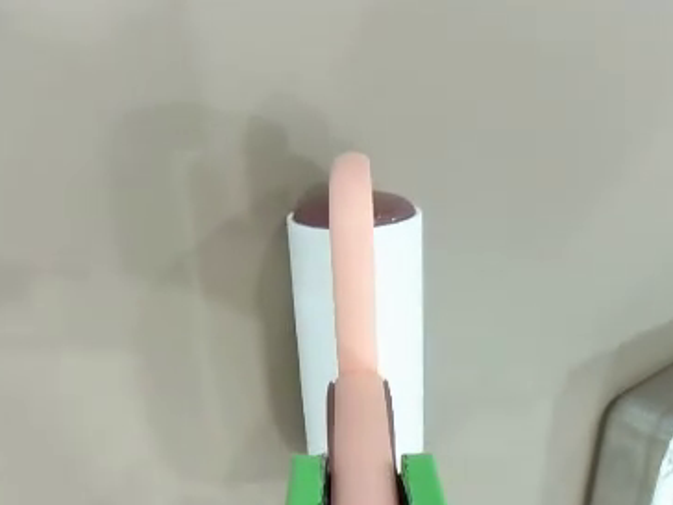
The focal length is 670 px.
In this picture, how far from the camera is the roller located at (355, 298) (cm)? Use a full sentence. Relative to the camera, the roller located at (355, 298) sits at a depth of 15.8 cm.
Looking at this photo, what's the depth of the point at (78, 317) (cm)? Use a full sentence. From the viewpoint of this photo, the point at (78, 317) is 19.7 cm away.
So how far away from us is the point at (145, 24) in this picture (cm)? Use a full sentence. From where the picture was taken, the point at (145, 24) is about 19.2 cm away.
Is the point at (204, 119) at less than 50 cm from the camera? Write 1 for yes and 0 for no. 1
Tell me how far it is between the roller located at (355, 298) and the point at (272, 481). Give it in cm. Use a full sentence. The straight-line distance between the roller located at (355, 298) and the point at (272, 481) is 13.0 cm.
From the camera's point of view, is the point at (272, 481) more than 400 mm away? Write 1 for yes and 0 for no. 0
